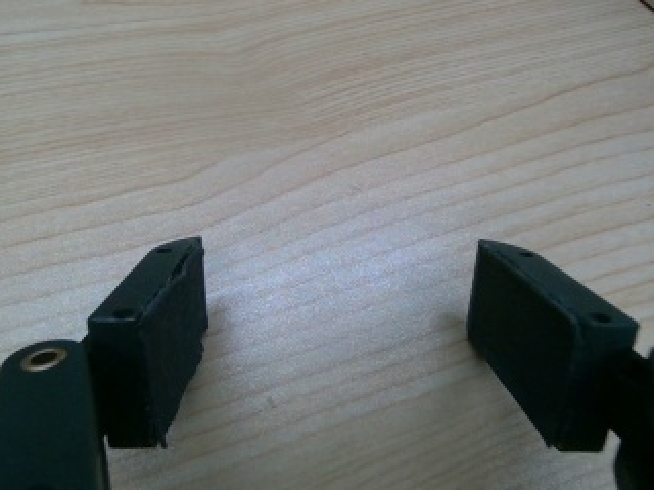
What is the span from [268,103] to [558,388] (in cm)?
11.5

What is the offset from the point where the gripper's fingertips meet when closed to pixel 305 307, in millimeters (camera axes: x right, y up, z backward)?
(-7, -8, 3)

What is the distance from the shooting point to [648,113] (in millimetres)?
152

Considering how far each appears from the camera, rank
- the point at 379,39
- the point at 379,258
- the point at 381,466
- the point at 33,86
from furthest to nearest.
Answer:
the point at 379,39 > the point at 33,86 > the point at 379,258 > the point at 381,466

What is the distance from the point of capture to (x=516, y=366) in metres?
0.080

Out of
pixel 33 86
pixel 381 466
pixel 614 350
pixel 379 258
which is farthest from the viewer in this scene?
pixel 33 86

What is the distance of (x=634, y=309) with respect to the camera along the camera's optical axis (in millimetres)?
116

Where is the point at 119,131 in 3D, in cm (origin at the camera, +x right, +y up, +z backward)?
(-6.5, 3.6, -13.5)

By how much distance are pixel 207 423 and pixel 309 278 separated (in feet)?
0.138

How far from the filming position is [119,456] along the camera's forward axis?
0.089 m

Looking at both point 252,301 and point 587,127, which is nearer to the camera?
point 252,301

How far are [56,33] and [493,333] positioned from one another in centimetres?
17.6

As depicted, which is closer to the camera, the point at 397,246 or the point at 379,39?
the point at 397,246

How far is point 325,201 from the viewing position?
4.99 inches

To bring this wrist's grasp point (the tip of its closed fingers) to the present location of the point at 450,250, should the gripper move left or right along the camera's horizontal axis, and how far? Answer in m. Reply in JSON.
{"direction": "right", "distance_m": 0.031}

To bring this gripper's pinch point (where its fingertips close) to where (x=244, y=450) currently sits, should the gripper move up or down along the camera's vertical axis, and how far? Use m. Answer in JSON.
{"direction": "down", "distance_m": 0.036}

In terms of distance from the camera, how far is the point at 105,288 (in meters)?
0.109

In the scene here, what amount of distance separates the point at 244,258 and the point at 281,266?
1.0 centimetres

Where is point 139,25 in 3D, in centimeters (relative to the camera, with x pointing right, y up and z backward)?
(-7.0, 8.2, -16.0)

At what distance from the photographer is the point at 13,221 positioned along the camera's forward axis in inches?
4.58

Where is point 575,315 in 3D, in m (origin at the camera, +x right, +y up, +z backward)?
(0.035, -0.010, -0.066)

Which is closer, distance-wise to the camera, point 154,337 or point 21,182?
point 154,337

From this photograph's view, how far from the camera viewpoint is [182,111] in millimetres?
140

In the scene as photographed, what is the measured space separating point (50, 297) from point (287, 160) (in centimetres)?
7.4

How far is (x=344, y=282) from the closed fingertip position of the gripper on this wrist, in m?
0.003

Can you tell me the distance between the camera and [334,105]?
14.6 centimetres

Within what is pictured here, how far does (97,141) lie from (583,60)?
6.66 inches
